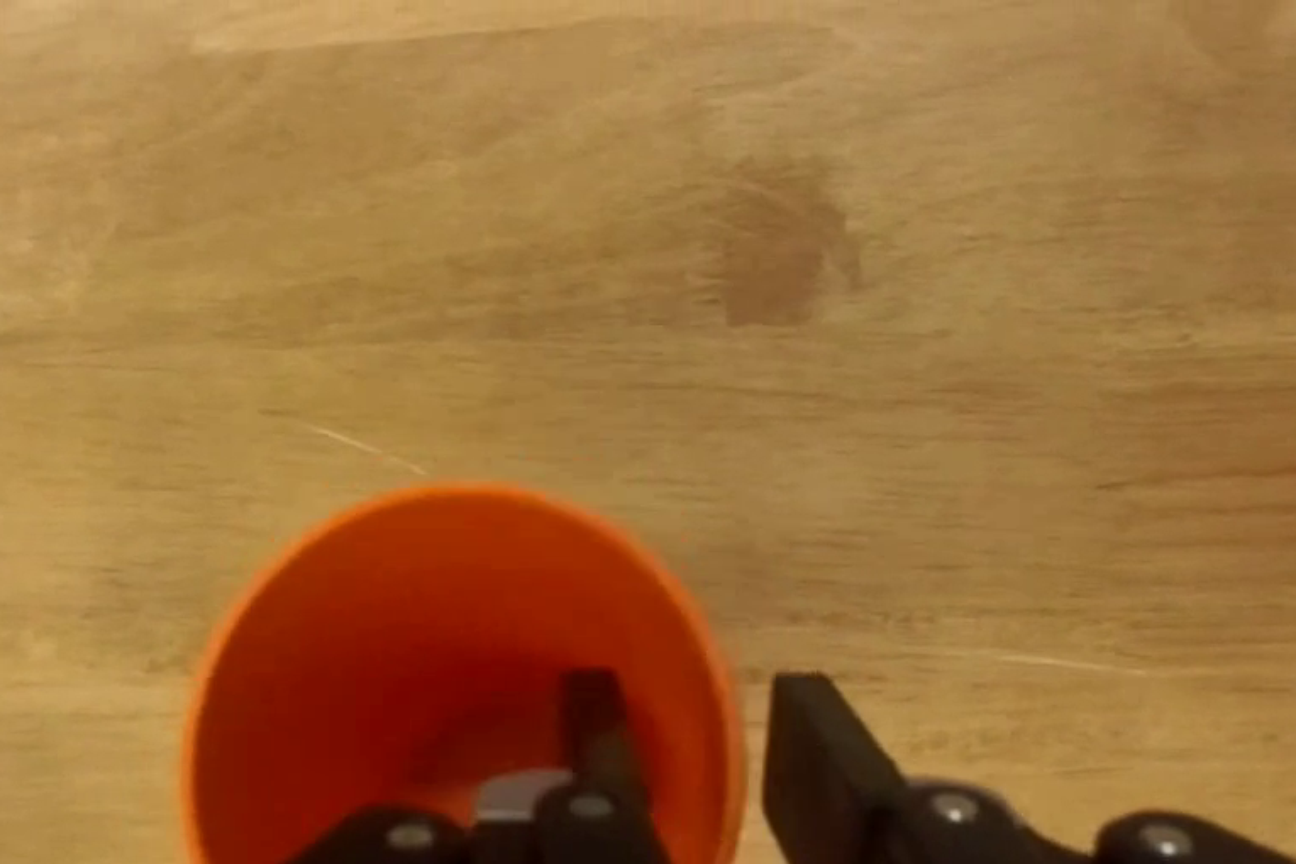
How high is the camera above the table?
The lens's height over the table is 250 mm.
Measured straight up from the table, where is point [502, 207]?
Relative to the table, the height of point [502, 207] is 0 mm.
